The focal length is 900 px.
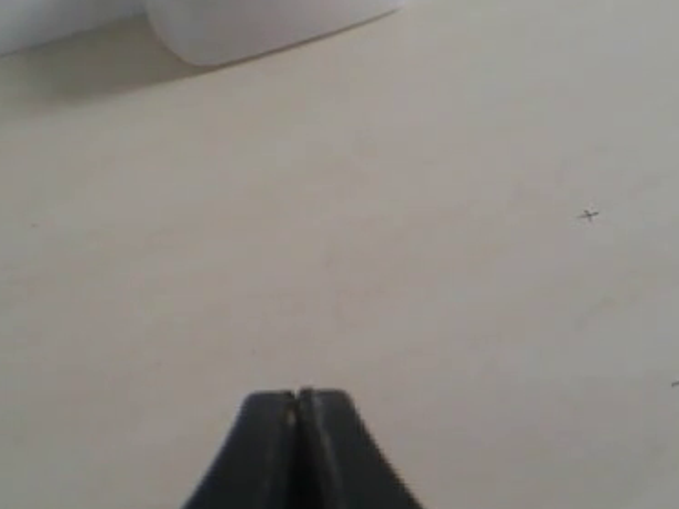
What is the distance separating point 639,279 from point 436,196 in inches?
4.18

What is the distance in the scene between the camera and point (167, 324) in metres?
0.395

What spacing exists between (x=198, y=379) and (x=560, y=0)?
15.34 inches

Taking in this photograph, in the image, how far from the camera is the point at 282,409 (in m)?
0.110

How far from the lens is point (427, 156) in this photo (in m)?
0.480

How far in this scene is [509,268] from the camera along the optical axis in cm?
40.4

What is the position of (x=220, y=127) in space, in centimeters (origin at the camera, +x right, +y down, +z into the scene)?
(-7.0, -7.5, 52.6)

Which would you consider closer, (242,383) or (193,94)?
(242,383)

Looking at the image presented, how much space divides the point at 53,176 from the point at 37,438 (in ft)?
0.636

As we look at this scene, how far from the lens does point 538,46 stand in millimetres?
564

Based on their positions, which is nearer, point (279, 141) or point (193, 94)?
point (279, 141)

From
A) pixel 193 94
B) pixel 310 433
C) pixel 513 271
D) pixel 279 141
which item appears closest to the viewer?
pixel 310 433

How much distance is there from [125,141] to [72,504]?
254 millimetres

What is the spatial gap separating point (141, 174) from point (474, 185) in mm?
182

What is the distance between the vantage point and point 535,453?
32.7 centimetres

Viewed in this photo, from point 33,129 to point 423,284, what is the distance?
28.4cm

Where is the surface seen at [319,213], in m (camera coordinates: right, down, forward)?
(-0.010, -0.021, 0.450)

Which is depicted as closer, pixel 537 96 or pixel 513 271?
pixel 513 271

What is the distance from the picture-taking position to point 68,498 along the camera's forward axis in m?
0.327

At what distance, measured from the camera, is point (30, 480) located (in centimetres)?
33.5

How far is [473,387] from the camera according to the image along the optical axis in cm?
35.2

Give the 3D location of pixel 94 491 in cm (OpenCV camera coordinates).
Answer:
(-8.9, 8.6, 32.8)

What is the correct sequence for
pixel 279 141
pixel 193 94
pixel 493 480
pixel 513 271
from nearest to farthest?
pixel 493 480, pixel 513 271, pixel 279 141, pixel 193 94
